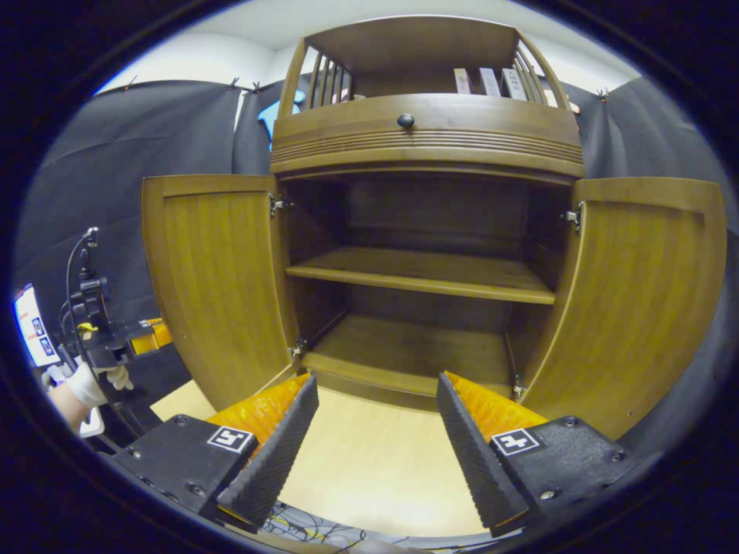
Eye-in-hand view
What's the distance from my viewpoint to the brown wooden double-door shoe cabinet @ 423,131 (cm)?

Its depth is about 32.5 cm.

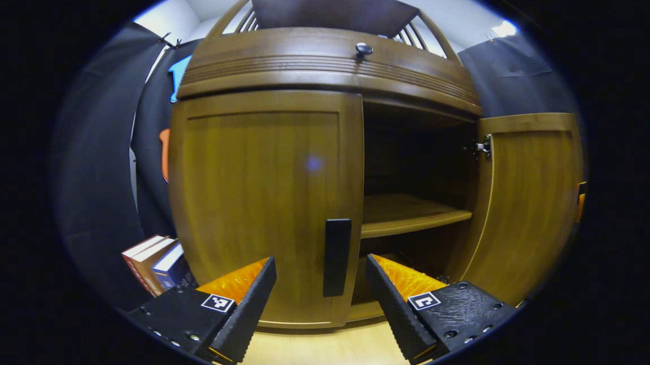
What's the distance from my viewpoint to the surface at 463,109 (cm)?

Its depth is about 23.1 cm.

